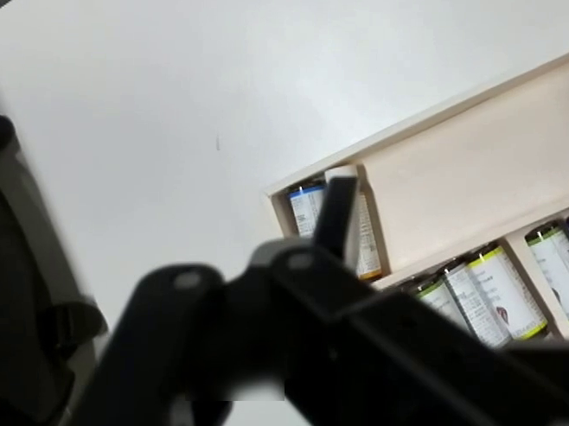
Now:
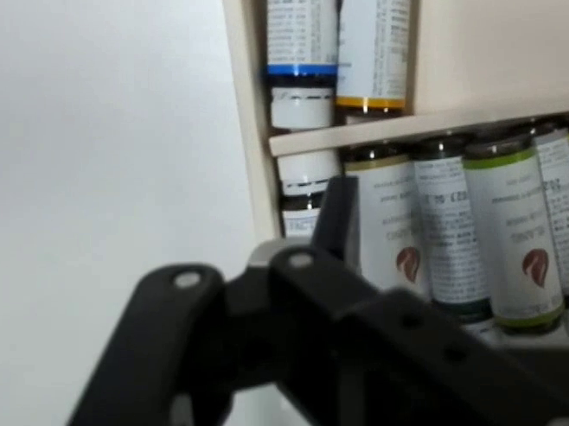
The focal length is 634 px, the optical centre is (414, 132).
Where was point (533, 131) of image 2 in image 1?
[446, 269]
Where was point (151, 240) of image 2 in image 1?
hidden
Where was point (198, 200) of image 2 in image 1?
hidden
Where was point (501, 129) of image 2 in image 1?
[429, 273]
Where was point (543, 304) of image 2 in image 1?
hidden
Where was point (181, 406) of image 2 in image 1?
on the gripper
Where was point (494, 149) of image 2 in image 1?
[420, 286]
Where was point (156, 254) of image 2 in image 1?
hidden
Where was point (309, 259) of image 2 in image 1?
on the gripper
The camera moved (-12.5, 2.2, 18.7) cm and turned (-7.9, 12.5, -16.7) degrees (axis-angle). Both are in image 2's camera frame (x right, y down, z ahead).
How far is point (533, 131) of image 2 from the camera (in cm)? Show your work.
In image 1: (446, 269)
Lens distortion: small
With the camera's turn undone = (446, 269) rotated by (7.9, -12.5, 16.7) degrees = (281, 165)
Parallax in x = 281 − 533 = -252 px
Pixels from centre = 281 − 414 = -133 px
Depth = (focal length × move right − pixels from centre × move ahead) / parallax = (634 × (-12.5) − (-133) × 18.7) / (-252) = (-7925 − (-2487.1)) / (-252) = -5437.9 / (-252) = 21.6 cm
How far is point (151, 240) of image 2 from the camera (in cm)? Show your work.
In image 1: hidden, so can't triangulate
Estimated depth ≈ 23.7 cm
